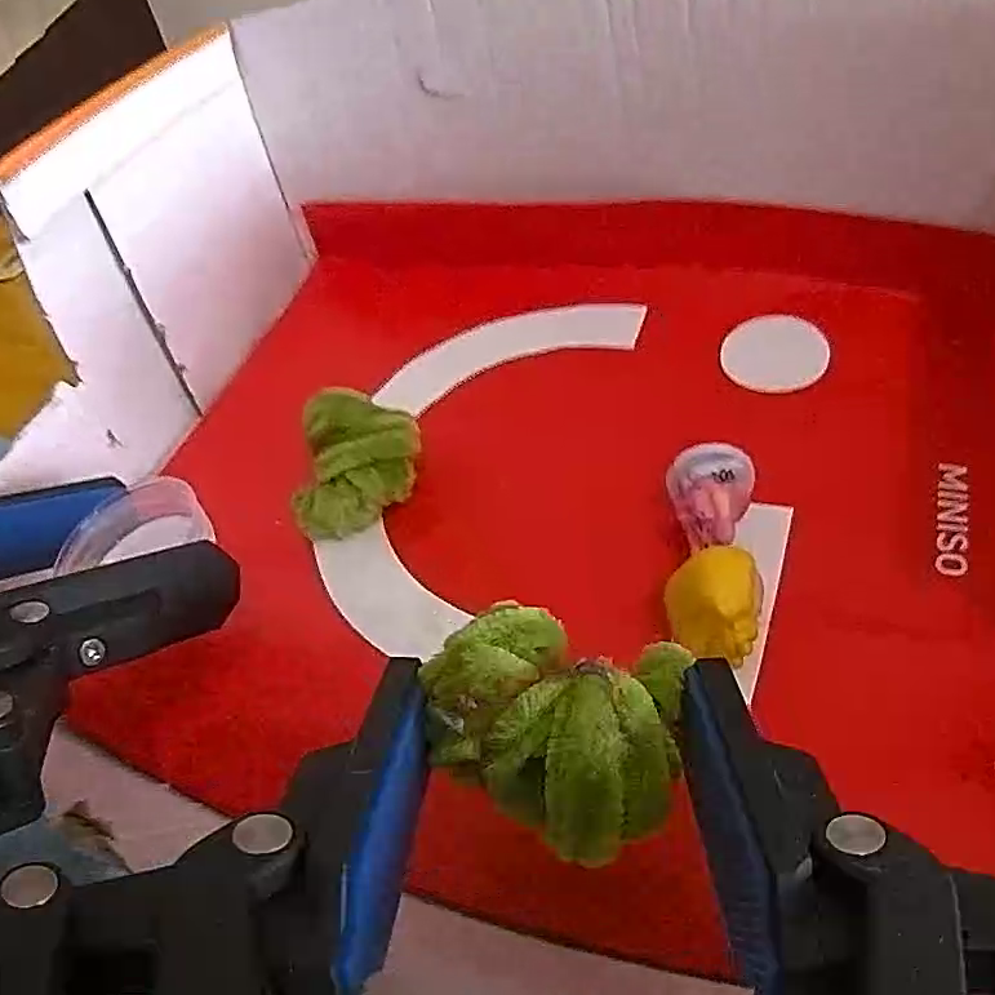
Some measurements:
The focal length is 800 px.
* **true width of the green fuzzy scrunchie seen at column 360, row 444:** 2.6 cm
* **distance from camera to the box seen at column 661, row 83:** 21.3 cm
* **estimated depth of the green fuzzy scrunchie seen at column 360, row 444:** 19.5 cm
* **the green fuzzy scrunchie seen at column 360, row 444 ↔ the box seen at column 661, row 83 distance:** 13.6 cm
